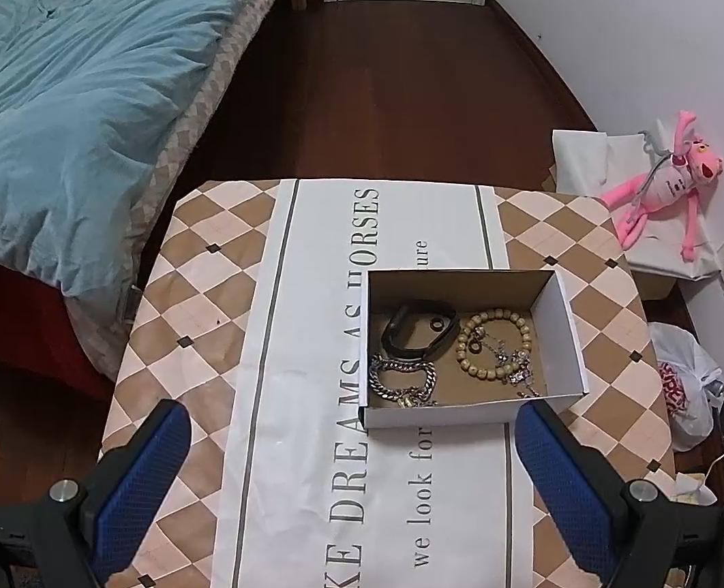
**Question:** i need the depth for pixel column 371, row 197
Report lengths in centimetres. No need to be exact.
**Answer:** 49 cm

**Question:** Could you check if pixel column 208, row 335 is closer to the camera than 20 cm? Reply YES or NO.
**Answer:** NO

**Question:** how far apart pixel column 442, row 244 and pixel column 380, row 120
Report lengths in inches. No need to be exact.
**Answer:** 39 in

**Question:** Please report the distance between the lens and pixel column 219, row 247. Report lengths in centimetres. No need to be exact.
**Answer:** 46 cm

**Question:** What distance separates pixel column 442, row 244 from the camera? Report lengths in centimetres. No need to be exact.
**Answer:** 46 cm

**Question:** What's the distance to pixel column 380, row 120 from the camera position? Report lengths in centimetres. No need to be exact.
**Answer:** 131 cm

